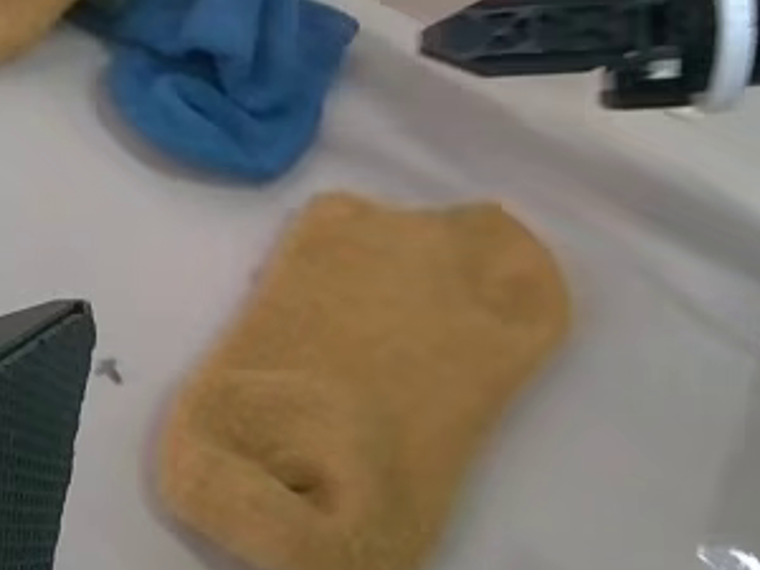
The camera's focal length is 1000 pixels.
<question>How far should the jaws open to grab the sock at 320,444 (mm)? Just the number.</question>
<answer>74</answer>
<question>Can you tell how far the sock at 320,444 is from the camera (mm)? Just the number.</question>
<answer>243</answer>
